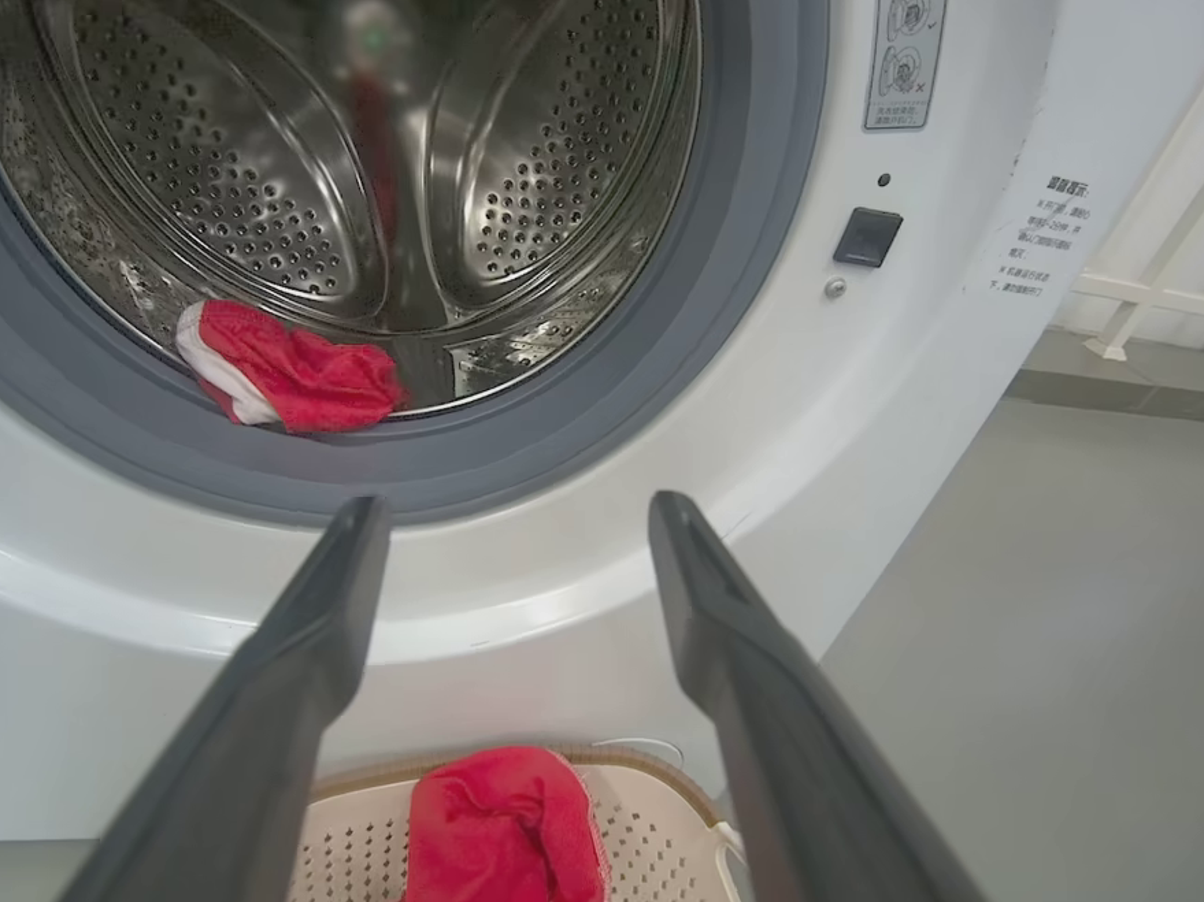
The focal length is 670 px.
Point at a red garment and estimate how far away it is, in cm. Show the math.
Pixel: (507, 856)
Opposite edges: (410, 829), (596, 829)
Apparent size = 596 - 410 = 186 px
Real size ~ 9.9 cm
Depth = focal length * real size / apparent size = 670 * 9.9 / 186 = 35.7 cm
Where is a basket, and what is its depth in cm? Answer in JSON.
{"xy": [671, 842], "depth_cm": 40.3}
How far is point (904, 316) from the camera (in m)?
0.271
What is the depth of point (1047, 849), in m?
0.524
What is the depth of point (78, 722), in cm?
34.0
